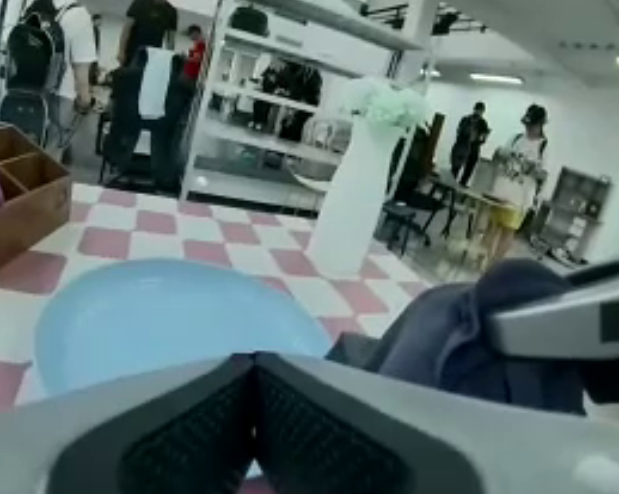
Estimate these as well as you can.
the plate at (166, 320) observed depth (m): 0.32
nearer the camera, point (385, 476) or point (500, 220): point (385, 476)
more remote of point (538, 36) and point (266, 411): point (538, 36)
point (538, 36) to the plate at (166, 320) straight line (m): 5.22
